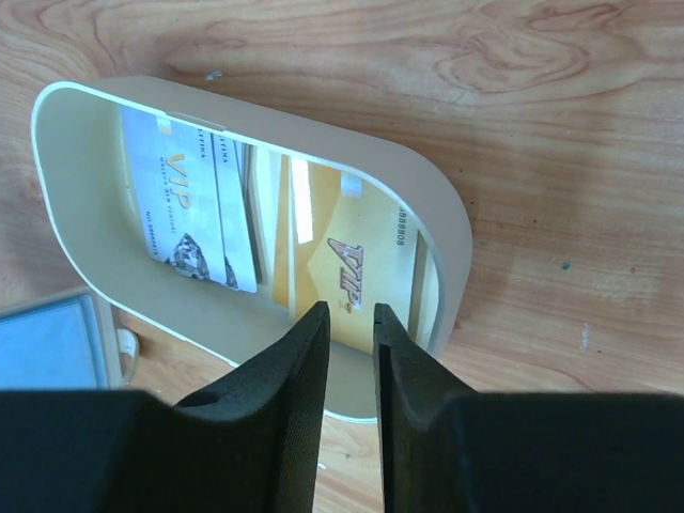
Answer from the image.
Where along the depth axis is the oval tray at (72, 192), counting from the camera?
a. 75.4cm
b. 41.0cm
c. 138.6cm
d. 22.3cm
d
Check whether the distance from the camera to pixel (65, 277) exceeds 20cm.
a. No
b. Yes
b
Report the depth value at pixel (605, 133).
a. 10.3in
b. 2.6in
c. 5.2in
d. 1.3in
c
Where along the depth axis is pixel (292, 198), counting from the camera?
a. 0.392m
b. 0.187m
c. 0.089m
b
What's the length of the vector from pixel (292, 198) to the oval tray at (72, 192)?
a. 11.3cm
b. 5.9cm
a
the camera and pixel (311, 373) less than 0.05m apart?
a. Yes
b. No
b
